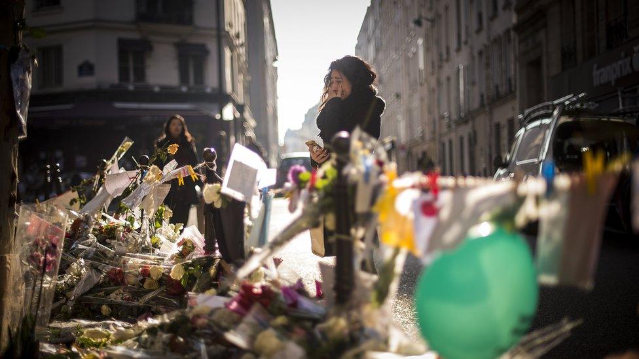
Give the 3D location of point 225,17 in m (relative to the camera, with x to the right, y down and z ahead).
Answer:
(-4.74, -8.19, 29.98)

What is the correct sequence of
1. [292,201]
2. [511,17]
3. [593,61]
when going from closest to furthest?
[292,201] < [593,61] < [511,17]

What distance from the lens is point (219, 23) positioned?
74.5ft

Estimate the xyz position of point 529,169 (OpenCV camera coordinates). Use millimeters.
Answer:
(2860, -134, 8102)

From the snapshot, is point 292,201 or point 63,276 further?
point 63,276

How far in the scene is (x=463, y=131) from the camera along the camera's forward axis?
103ft

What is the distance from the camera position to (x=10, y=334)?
8.86ft

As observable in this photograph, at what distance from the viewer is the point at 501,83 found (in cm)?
2512

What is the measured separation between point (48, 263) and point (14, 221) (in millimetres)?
263

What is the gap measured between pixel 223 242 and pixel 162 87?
26763 mm

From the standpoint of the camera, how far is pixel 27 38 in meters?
27.9

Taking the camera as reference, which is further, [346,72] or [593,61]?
[593,61]

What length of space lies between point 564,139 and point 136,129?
23.4m

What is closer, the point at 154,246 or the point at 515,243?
the point at 515,243

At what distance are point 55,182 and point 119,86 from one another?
18.9m

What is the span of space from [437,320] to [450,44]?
3295 centimetres

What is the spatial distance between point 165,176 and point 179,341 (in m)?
1.99

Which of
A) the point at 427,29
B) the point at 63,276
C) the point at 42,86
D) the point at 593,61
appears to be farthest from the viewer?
the point at 427,29

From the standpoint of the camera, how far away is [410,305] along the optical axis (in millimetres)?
4691

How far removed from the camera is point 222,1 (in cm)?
2933

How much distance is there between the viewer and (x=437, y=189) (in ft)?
5.58

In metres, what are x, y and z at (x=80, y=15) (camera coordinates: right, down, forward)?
(-11.42, -7.87, 28.45)

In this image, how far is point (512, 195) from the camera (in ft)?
5.16
